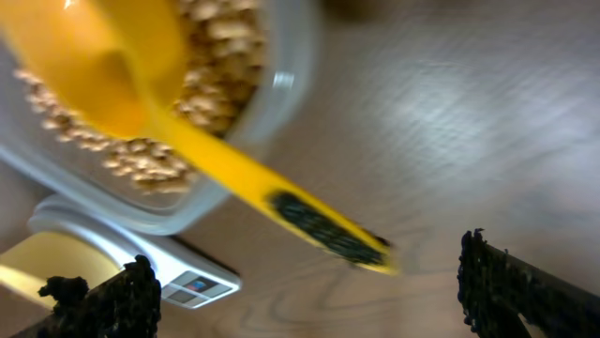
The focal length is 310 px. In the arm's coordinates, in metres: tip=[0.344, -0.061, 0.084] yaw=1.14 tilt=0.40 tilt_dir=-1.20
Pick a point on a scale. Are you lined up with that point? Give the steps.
Scale: pixel (199, 282)
Spot straight below the gripper: (309, 240)
Error right in the picture ≈ -0.141 m
Error up in the picture ≈ -0.231 m
Picture right, in the arm's axes = (cos(yaw), sin(yaw)) = (cos(1.14), sin(1.14)) = (0.418, 0.909)
Picture up, in the arm's axes = (-sin(yaw), cos(yaw)) = (-0.909, 0.418)
Move = error right × picture right + error up × picture up = -0.141 × (0.418, 0.909) + (-0.231) × (-0.909, 0.418) = (0.151, -0.225) m
Goal = tip + move = (0.344, -0.061) + (0.151, -0.225) = (0.495, -0.286) m
Distance to move = √(0.151² + (-0.225)²) = 0.271 m
Lined up (within 0.02 m)? 0.271 ≥ 0.02, so no
